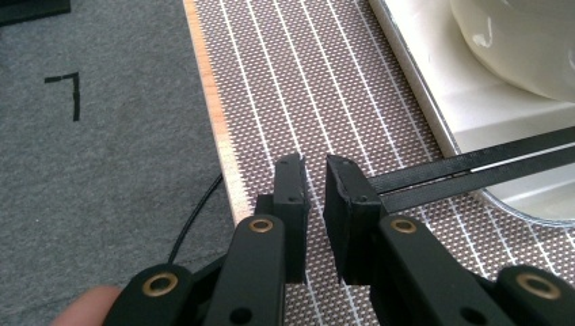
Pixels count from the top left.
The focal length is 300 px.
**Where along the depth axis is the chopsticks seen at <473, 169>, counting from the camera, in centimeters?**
8.6 centimeters

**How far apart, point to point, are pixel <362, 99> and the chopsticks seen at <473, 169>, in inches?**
2.3 inches

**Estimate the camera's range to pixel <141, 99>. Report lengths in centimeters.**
85.5 centimeters

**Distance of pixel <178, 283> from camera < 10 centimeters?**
yes

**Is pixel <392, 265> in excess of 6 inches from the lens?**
no

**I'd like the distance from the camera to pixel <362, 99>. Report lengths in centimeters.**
13.0 centimeters

